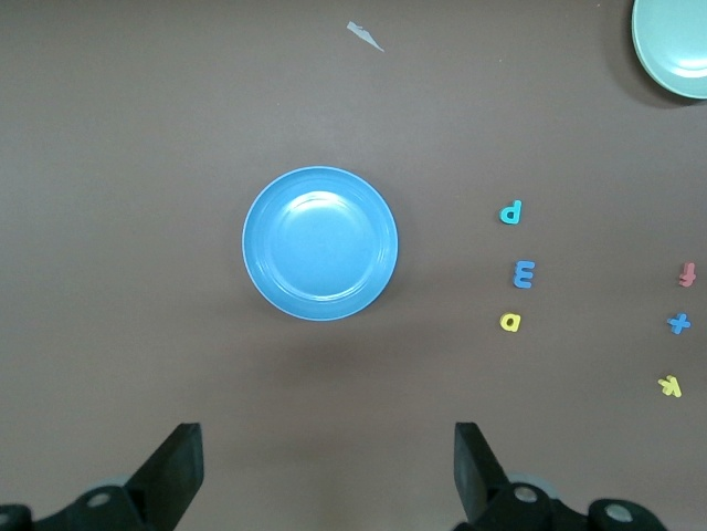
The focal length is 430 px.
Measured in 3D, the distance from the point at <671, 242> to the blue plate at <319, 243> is 47.9 centimeters.
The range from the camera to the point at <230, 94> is 53.6 centimeters.
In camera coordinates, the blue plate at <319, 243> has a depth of 56.4 centimeters.
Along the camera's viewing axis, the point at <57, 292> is 57.0 centimeters out.
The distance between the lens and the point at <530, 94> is 54.6 centimeters.
